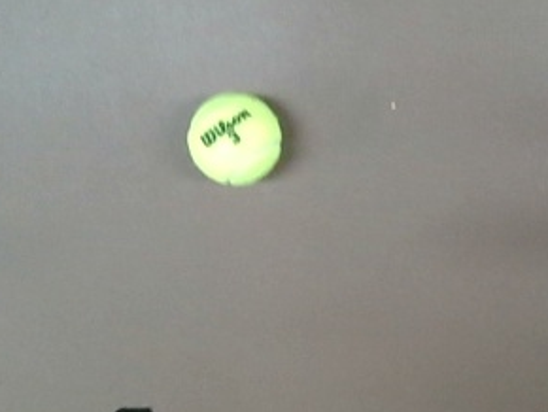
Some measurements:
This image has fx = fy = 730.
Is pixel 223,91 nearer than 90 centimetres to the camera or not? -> Yes
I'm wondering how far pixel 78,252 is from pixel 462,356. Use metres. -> Around 0.330 metres
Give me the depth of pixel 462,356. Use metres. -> Around 0.603 metres
